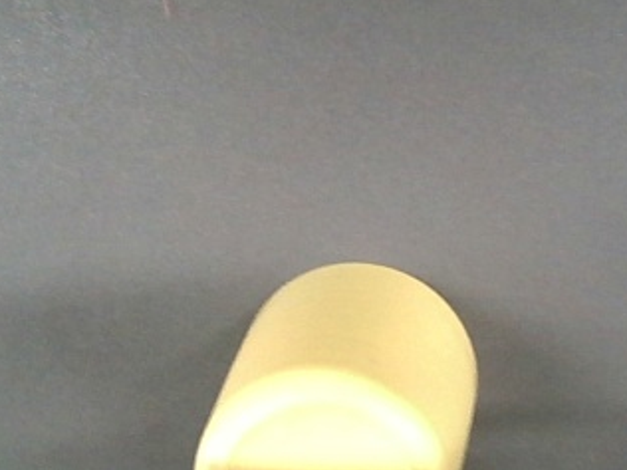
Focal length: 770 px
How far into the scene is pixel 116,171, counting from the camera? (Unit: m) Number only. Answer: 0.247
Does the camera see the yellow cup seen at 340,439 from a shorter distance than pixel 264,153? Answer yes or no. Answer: yes
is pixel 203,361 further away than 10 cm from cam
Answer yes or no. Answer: yes
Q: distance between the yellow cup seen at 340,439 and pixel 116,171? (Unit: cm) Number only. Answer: 12.7
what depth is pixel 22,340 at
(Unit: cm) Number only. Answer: 25.8
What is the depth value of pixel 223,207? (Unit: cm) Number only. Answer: 24.4
